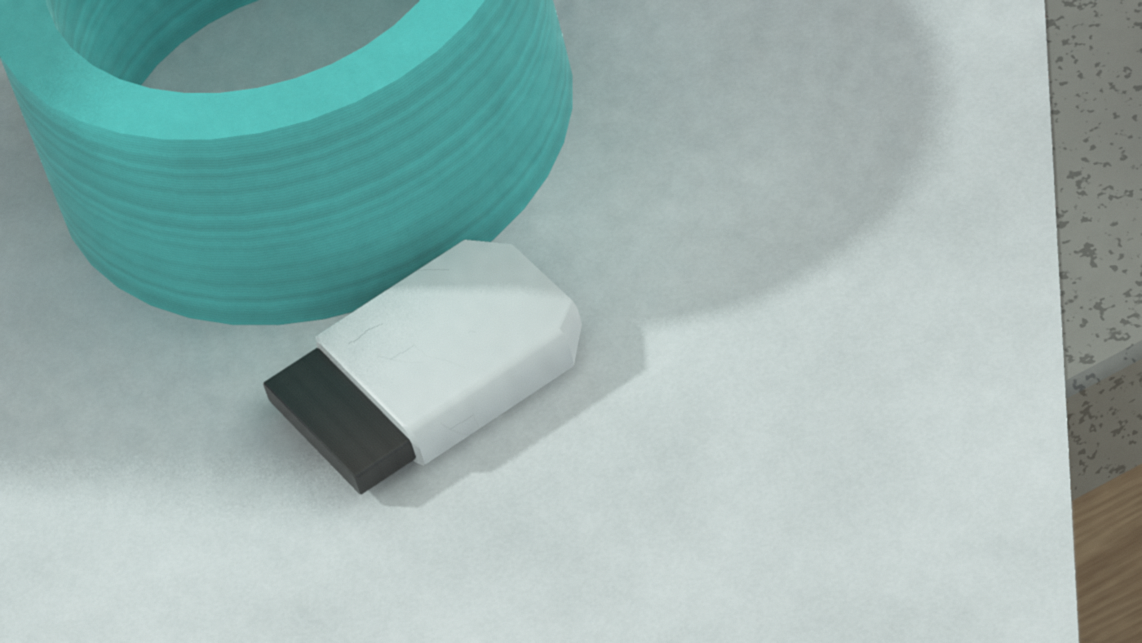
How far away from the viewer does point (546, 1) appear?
83.5 cm

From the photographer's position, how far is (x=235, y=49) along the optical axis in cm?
87.8

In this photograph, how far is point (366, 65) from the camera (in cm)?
79.8

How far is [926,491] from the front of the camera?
77.4 cm

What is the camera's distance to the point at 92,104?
805 mm

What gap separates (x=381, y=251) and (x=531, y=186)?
0.110ft

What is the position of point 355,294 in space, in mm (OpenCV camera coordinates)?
(-38, -5, 824)

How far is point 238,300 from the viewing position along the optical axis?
825mm

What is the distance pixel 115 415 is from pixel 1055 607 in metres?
0.175

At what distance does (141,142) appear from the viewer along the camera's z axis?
2.619 ft

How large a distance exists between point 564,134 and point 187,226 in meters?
0.075

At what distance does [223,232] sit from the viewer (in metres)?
0.811

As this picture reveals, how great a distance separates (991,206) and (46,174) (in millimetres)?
170

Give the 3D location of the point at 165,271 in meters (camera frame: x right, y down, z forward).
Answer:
(-0.072, -0.009, 0.825)

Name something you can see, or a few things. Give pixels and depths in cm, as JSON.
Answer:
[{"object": "plug", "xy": [429, 361], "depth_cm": 80.2}]

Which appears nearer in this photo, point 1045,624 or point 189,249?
point 1045,624
